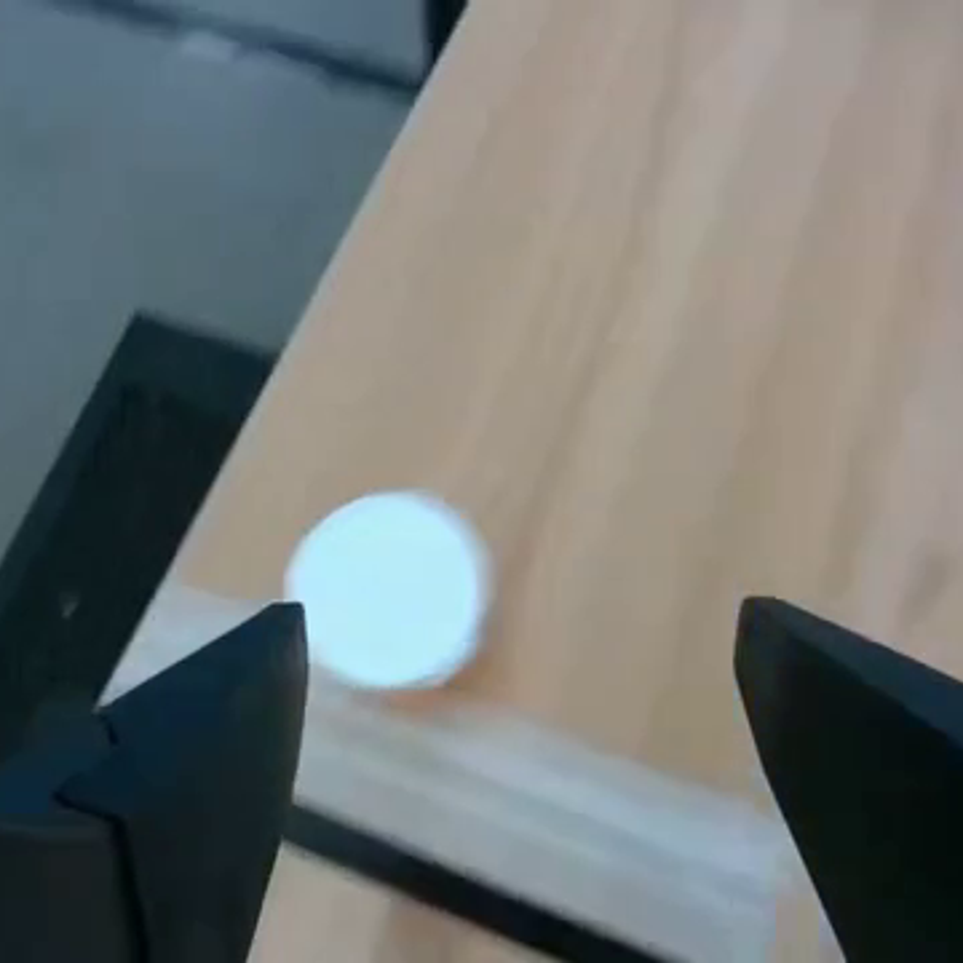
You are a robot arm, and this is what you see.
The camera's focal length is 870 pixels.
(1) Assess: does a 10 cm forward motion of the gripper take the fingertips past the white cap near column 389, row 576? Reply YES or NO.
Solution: YES
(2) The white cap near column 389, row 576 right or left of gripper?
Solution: left
